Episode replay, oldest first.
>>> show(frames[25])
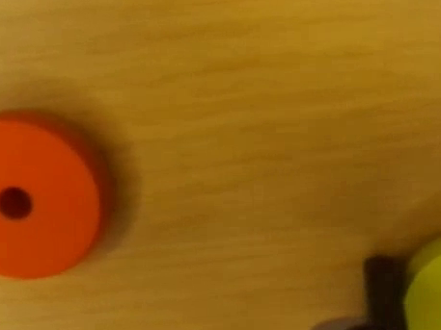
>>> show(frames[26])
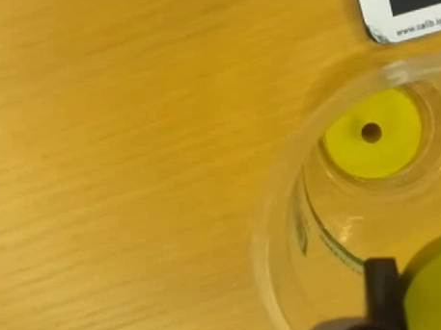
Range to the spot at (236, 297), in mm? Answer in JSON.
{"result_mm": 294}
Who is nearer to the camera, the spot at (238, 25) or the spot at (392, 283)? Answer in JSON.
{"result": "spot at (392, 283)"}
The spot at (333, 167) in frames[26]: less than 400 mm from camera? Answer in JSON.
{"result": true}
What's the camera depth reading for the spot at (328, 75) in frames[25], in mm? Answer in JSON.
{"result_mm": 157}
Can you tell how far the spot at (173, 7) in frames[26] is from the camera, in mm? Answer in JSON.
{"result_mm": 257}
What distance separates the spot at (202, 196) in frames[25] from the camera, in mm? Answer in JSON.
{"result_mm": 166}
